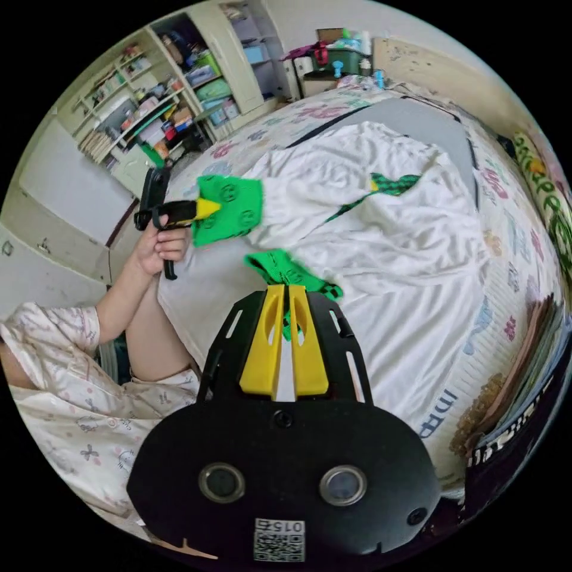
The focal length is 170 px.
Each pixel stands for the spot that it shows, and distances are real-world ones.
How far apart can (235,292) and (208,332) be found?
0.346 feet

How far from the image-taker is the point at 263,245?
1.159 feet

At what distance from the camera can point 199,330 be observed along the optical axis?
34.0cm

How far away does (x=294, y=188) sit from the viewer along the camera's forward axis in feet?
1.243

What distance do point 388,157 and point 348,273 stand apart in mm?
412

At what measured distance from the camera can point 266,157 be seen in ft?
1.478

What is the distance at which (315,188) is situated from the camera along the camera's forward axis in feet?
1.174

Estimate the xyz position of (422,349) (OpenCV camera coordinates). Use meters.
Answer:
(0.241, 0.101, 0.220)

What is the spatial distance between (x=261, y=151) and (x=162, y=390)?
898 millimetres

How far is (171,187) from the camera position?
60.0cm

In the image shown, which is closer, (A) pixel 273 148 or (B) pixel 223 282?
(B) pixel 223 282

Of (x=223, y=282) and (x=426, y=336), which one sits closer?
(x=426, y=336)

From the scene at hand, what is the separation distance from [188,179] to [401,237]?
83.6cm

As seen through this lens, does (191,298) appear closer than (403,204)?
No

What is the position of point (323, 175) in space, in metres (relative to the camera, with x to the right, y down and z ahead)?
(0.108, -0.303, 0.375)

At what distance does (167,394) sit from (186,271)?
37.2 cm

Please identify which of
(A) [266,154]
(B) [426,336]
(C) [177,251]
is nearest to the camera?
(B) [426,336]

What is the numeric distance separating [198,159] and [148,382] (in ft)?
3.302

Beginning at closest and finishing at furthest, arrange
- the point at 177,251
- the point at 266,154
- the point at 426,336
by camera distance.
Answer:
the point at 426,336, the point at 177,251, the point at 266,154

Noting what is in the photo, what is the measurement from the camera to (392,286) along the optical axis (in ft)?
0.866

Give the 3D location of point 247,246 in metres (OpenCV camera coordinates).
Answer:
(-0.079, -0.100, 0.367)

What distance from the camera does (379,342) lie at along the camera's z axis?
0.812 feet

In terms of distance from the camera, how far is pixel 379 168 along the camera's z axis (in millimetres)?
337
